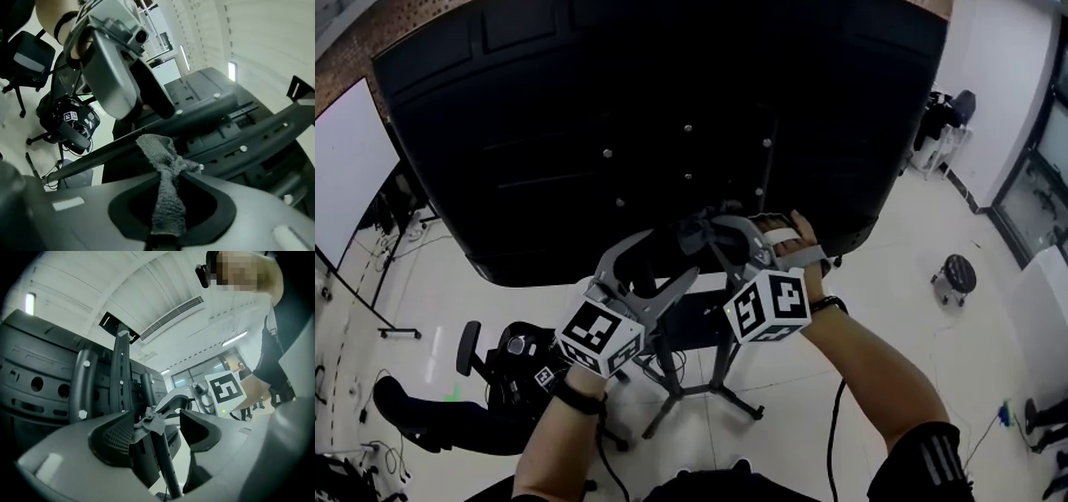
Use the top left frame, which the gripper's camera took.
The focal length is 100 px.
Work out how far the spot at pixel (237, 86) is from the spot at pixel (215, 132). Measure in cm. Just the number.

36.5

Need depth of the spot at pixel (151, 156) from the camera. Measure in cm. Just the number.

10.9

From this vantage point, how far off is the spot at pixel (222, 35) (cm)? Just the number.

126.0

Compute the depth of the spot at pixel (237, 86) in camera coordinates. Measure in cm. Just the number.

36.3

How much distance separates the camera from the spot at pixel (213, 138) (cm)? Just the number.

19.1

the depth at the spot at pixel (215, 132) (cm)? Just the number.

19.7

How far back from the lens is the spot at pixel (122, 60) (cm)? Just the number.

7.5

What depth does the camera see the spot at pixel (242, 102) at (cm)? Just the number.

29.5

